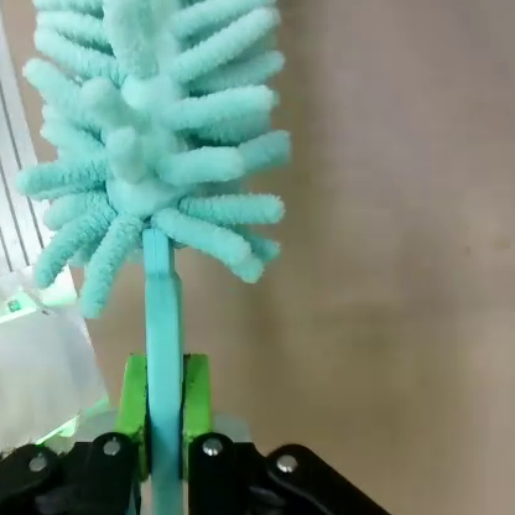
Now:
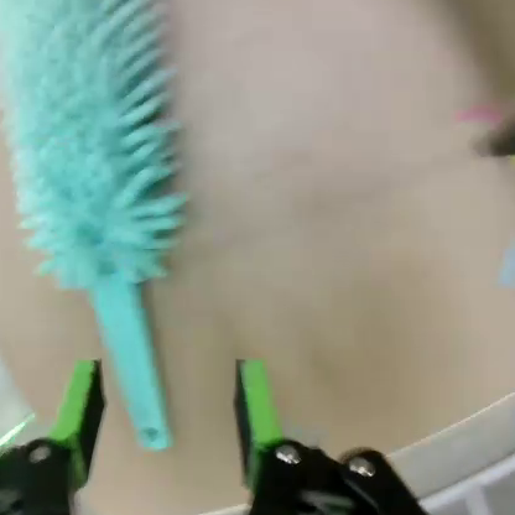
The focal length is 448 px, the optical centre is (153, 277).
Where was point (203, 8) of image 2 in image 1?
[454, 46]
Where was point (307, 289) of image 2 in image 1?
[474, 373]
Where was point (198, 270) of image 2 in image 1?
[376, 328]
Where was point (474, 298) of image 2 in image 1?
out of view
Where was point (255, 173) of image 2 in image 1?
[466, 243]
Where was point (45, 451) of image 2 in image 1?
on the gripper
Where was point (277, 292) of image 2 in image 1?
[446, 370]
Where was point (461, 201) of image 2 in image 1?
out of view
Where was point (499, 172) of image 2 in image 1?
out of view
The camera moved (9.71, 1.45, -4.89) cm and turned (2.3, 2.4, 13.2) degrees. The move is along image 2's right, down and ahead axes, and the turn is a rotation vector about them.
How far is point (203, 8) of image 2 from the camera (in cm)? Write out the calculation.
Same point in image 1: (454, 46)
Lens distortion: too large to triangulate
Estimated depth ≈ 25.0 cm
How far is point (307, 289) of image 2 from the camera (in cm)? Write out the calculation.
Same point in image 1: (474, 373)
Lens distortion: too large to triangulate
Estimated depth ≈ 27.5 cm
